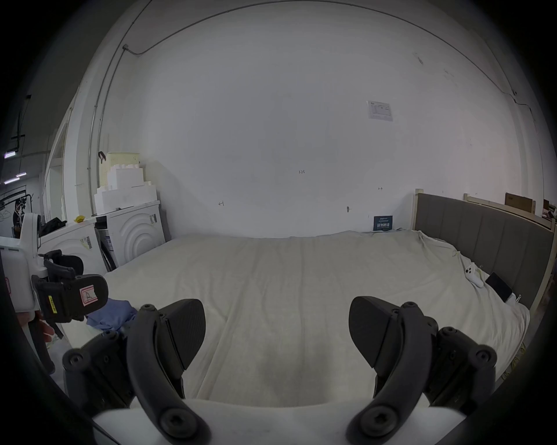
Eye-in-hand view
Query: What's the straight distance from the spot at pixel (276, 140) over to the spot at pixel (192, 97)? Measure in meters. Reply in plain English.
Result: Straight-line distance, the spot at pixel (276, 140) to the spot at pixel (192, 97): 0.919 m.
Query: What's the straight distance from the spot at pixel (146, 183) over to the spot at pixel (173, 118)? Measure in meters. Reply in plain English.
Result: Straight-line distance, the spot at pixel (146, 183) to the spot at pixel (173, 118): 0.658 m.
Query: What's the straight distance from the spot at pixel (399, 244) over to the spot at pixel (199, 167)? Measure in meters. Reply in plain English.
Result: Straight-line distance, the spot at pixel (399, 244) to the spot at pixel (199, 167): 1.564 m.
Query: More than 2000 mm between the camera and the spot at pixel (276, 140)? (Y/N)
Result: N
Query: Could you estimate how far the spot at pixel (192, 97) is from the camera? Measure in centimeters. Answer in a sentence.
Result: From where the picture was taken, the spot at pixel (192, 97) is about 106.3 cm away.
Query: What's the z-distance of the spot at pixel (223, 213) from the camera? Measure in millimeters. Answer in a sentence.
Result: The depth of the spot at pixel (223, 213) is 1294 mm.
